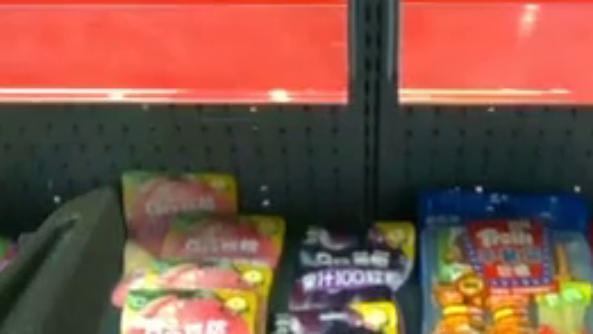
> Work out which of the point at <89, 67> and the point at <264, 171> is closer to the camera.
Of the two, the point at <89, 67> and the point at <264, 171>, the one nearest the camera is the point at <89, 67>.
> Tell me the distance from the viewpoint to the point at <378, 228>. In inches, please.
From where the picture was taken, the point at <378, 228> is about 27.0 in away.
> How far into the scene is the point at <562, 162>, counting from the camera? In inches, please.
From the viewpoint of this photo, the point at <562, 162> is 26.6 in away.
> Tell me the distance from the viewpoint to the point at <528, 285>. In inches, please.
Measured from the camera, the point at <528, 285> is 24.1 in away.
